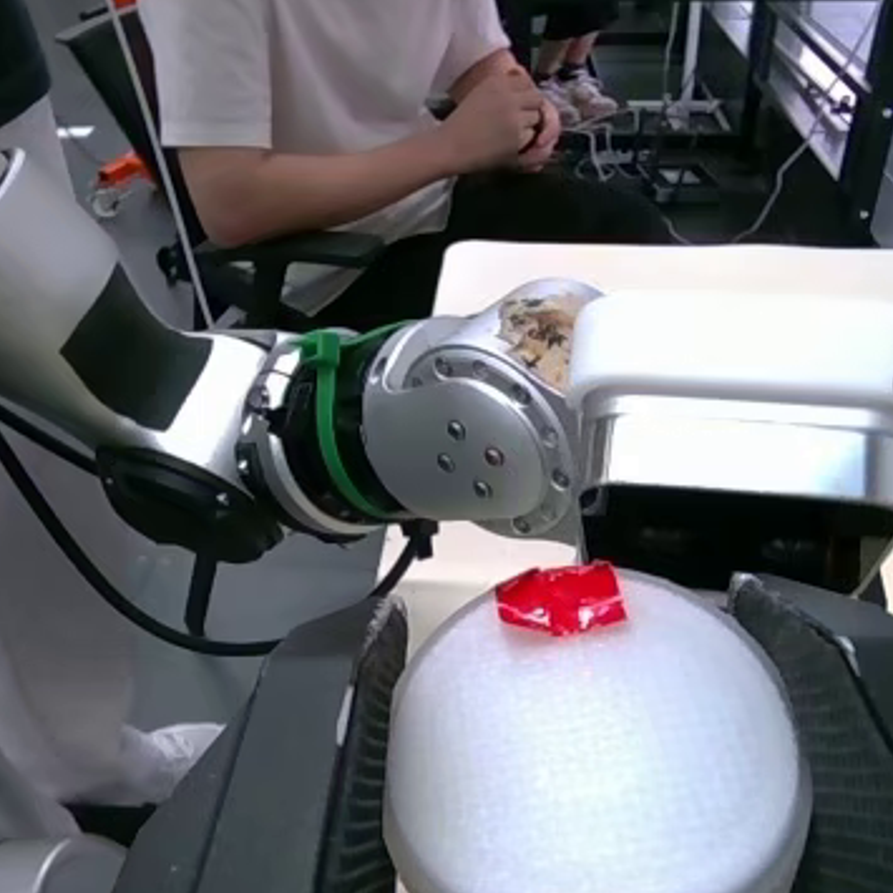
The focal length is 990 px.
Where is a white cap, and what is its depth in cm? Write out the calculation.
Pixel: (597, 808)
Endpoints: (394, 851), (809, 789)
Span in the image = √((809 - 394)² + (851 - 789)²) = 420 px
True span ≈ 3.3 cm
Distance from the camera = focal length · true span / span in the image = 990 · 3.3 / 420 = 7.8 cm
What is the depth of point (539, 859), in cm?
7.3
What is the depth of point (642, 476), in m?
0.121
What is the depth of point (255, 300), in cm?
103.1
